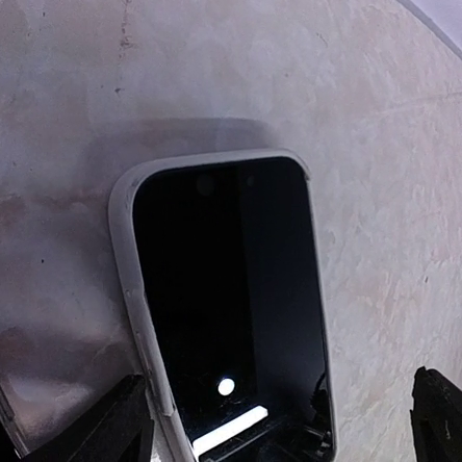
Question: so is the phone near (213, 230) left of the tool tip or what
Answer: Yep

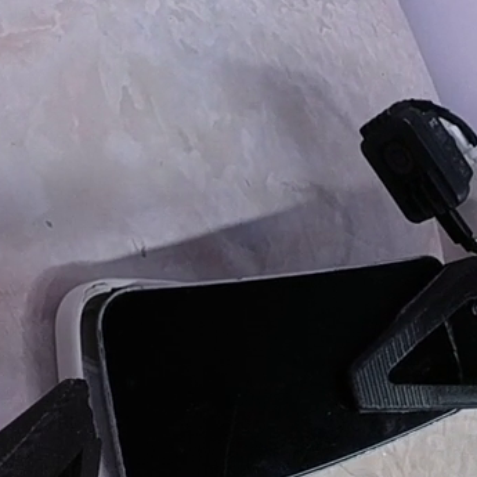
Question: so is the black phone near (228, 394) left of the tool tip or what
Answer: Yep

